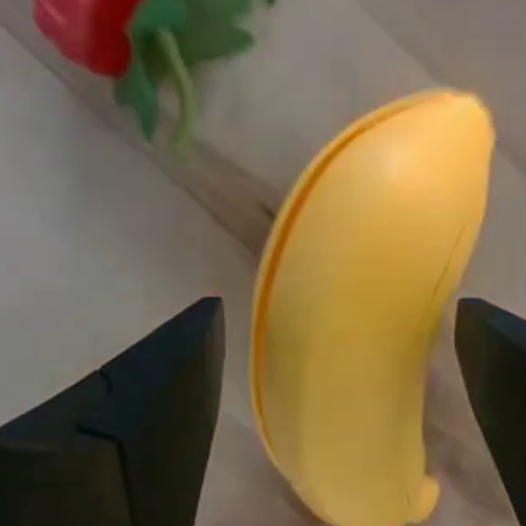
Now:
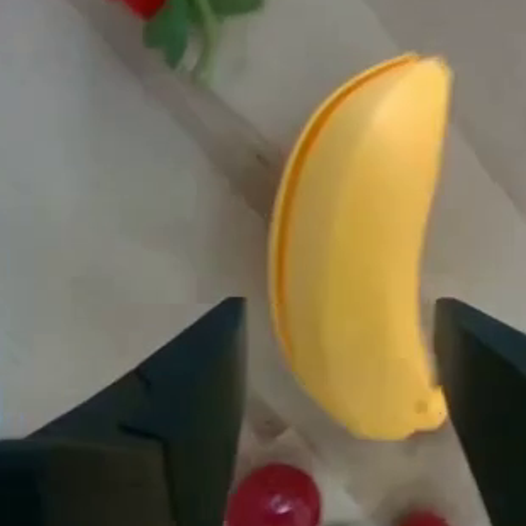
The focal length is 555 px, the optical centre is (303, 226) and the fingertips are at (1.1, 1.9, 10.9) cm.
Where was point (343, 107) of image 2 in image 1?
[348, 152]
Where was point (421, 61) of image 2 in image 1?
[457, 97]
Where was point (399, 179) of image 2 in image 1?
[420, 221]
